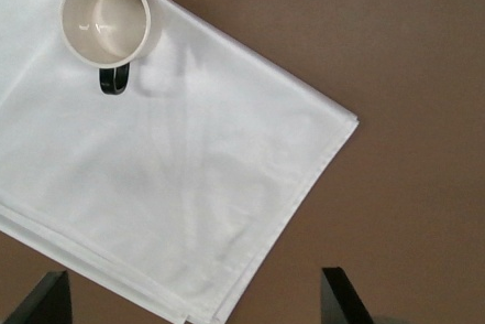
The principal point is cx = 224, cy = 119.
Q: Assuming camera axes x right, y down, z forward, what's the position vector of the cup with respect to the gripper fingertips, in mm?
A: (-129, -164, 346)
Q: in camera coordinates (x right, y down, z forward), what is the position of the handle? use mm.
A: (-123, -45, 473)
